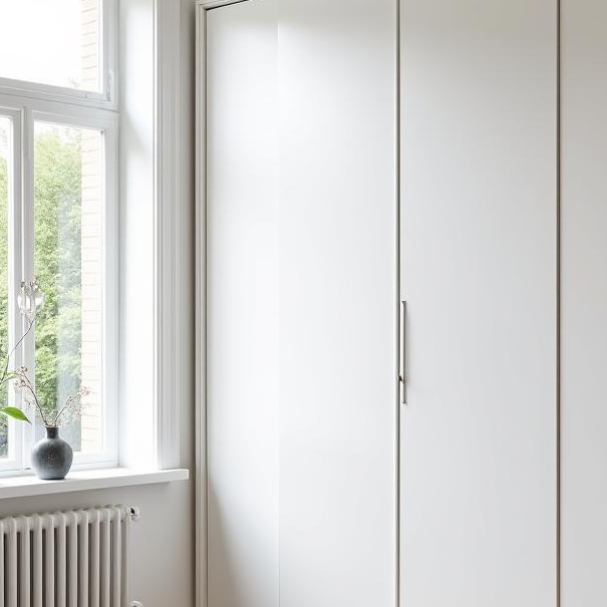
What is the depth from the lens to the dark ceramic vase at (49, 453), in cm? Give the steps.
Edge pixels: (53, 425), (53, 481)
Real size across the line of sight ≈ 19.0 cm
Size in pixels = 481 − 425 = 56 px
Focal length ≈ 1140 px
Distance = focal length × real size / size in pixels = 1140 × 19.0 / 56 = 386.8 cm
